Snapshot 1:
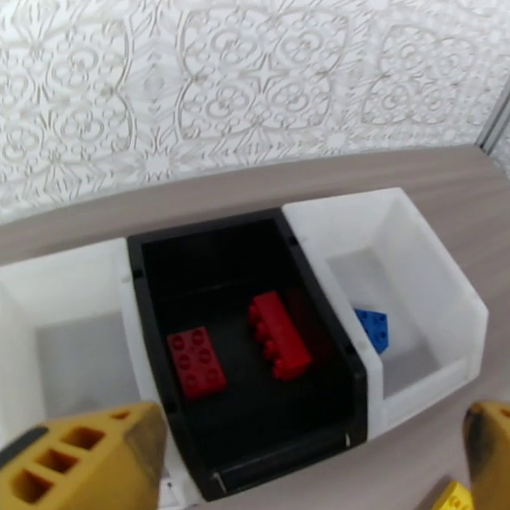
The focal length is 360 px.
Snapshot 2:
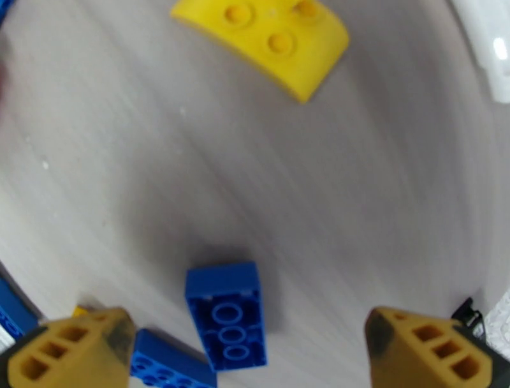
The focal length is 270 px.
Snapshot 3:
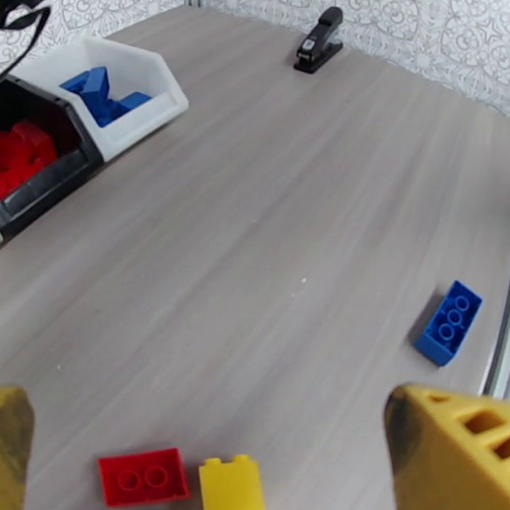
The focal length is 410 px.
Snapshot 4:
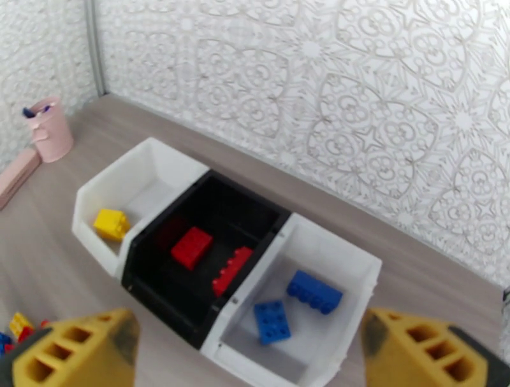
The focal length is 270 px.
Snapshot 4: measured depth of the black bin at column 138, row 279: 0.263m
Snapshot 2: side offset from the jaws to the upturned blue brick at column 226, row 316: Left: 0.014m
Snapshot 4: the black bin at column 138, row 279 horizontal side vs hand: Left
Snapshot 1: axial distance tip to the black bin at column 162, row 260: 0.160m
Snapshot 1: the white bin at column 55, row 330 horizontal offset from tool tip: Left: 0.216m
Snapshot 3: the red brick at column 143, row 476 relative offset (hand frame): Left: 0.036m, down: 0.137m, forward: 0.048m
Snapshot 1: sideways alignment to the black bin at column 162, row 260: Left: 0.109m
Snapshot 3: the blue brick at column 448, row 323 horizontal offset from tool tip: Right: 0.182m
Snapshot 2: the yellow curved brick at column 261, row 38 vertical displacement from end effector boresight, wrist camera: Up: 0.095m
